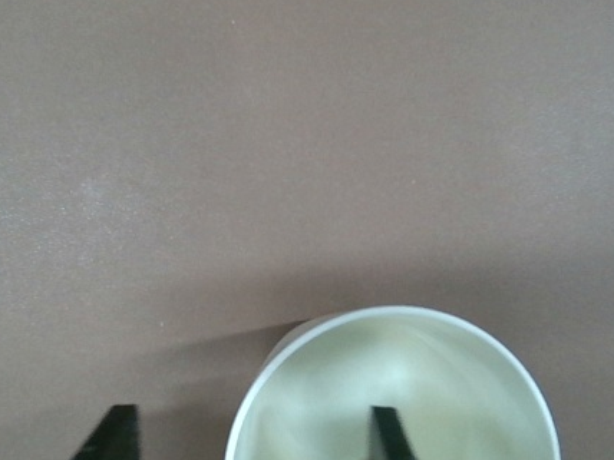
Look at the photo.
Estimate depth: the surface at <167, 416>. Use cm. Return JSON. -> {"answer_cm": 19.7}
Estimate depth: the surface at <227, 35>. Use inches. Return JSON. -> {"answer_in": 8.2}
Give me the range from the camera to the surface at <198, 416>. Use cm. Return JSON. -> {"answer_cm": 19.8}
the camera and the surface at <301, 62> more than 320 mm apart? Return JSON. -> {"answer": false}
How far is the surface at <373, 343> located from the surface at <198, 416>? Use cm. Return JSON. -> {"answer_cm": 6.8}
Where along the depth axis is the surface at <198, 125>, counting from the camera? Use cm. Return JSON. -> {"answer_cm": 20.5}
